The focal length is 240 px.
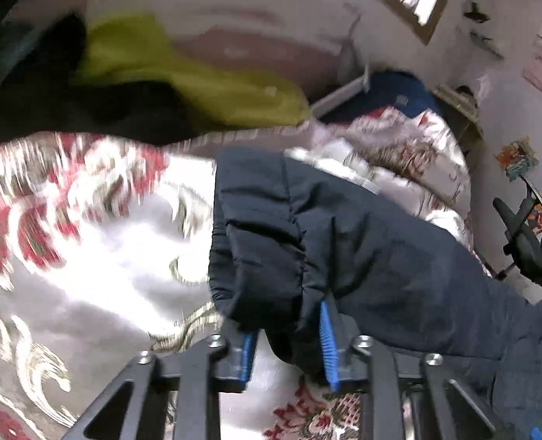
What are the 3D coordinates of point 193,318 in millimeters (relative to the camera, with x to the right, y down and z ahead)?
(-48, 59, 130)

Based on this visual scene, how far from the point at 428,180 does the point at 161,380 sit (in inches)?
20.67

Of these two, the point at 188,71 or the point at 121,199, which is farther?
the point at 188,71

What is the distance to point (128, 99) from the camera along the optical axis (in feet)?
0.761

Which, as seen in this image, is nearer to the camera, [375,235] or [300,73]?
[375,235]

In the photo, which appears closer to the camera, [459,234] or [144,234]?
[144,234]

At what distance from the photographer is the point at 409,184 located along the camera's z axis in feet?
1.296

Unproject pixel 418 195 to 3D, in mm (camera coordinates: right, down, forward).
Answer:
(276, -49, 386)

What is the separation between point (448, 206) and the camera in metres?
0.422

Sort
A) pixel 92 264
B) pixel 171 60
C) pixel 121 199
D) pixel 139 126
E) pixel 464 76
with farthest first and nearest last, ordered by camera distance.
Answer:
1. pixel 464 76
2. pixel 171 60
3. pixel 139 126
4. pixel 121 199
5. pixel 92 264

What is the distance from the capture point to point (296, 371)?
13.3 cm

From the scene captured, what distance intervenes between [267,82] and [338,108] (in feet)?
0.741

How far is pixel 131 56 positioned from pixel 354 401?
0.458 metres

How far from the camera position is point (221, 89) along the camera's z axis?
36.5 centimetres

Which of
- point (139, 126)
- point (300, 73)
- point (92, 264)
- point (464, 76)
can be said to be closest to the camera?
point (92, 264)

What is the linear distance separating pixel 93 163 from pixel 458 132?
88.8 cm

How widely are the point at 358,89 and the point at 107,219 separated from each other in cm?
70.7

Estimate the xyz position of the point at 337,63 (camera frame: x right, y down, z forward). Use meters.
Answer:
(0.197, -0.490, 0.604)

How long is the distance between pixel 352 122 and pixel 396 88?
0.334 metres

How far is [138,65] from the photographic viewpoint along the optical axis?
0.802 ft

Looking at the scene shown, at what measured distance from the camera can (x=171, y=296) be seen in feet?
0.427

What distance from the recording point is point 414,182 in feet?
1.374

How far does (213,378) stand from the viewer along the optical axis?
63 mm
